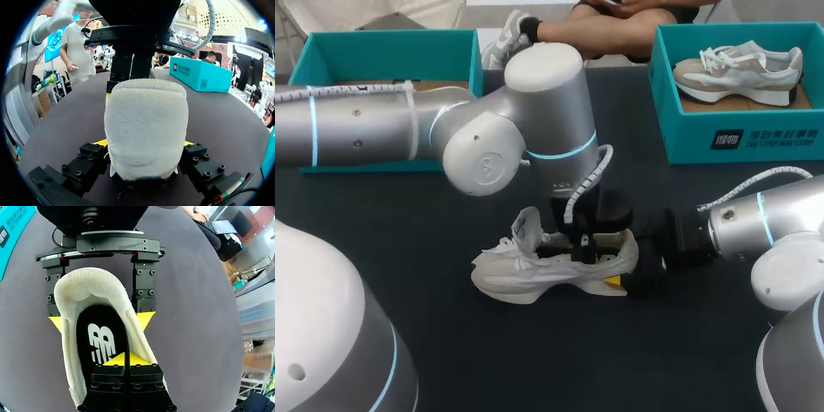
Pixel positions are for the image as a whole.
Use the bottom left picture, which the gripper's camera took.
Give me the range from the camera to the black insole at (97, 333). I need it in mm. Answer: about 124 millimetres
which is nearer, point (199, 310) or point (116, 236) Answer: point (116, 236)
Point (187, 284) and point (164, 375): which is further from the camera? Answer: point (187, 284)
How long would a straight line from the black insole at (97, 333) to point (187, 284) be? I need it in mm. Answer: about 194 millimetres
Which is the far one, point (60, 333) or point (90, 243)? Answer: point (60, 333)
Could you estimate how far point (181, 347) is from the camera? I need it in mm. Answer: about 183 millimetres
